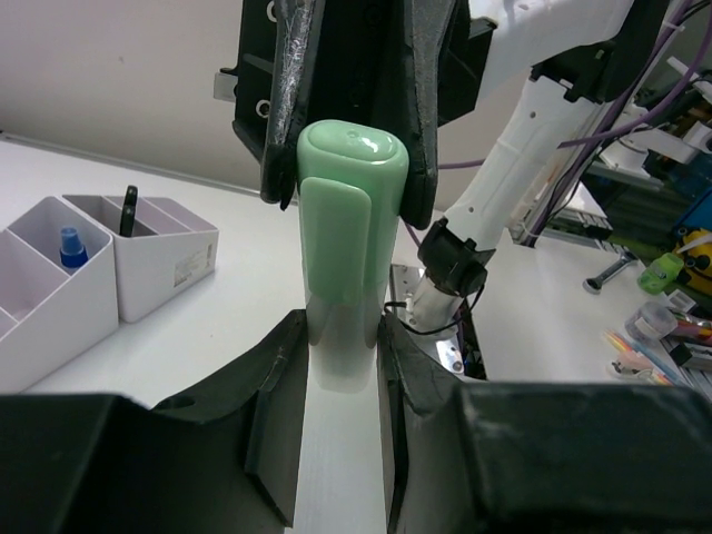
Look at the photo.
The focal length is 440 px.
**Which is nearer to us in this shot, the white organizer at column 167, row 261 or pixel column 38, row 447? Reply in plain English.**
From the camera's viewpoint, the closer of the white organizer at column 167, row 261 and pixel column 38, row 447 is pixel column 38, row 447.

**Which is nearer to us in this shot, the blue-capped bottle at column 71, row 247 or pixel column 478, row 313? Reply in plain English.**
From the camera's viewpoint, the closer of the blue-capped bottle at column 71, row 247 and pixel column 478, row 313 is the blue-capped bottle at column 71, row 247.

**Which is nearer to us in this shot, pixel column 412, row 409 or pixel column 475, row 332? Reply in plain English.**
From the camera's viewpoint, the closer of pixel column 412, row 409 and pixel column 475, row 332 is pixel column 412, row 409.

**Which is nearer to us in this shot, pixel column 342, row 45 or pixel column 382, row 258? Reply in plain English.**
From the camera's viewpoint, the closer of pixel column 342, row 45 and pixel column 382, row 258 is pixel column 382, row 258.

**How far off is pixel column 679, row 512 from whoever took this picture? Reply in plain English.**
From the viewpoint of this photo, pixel column 679, row 512 is 0.029m away.

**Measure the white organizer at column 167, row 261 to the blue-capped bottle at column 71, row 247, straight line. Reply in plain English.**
A string stretched from the white organizer at column 167, row 261 to the blue-capped bottle at column 71, row 247 would measure 0.101m.

